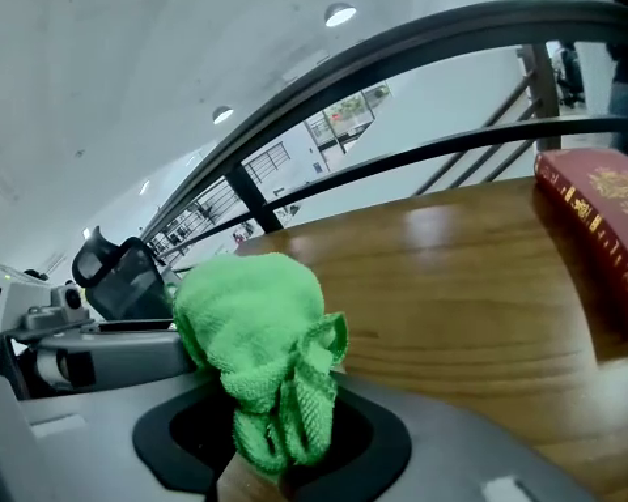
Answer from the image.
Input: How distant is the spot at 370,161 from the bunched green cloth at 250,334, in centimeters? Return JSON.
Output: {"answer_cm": 46.7}
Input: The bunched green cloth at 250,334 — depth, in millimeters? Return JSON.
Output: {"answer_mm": 68}
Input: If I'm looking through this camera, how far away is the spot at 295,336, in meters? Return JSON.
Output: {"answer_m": 0.075}
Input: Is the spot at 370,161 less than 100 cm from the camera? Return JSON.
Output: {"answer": true}
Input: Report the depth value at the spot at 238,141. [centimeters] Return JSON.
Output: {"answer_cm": 45.7}
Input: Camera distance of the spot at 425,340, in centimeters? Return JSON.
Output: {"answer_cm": 16.6}
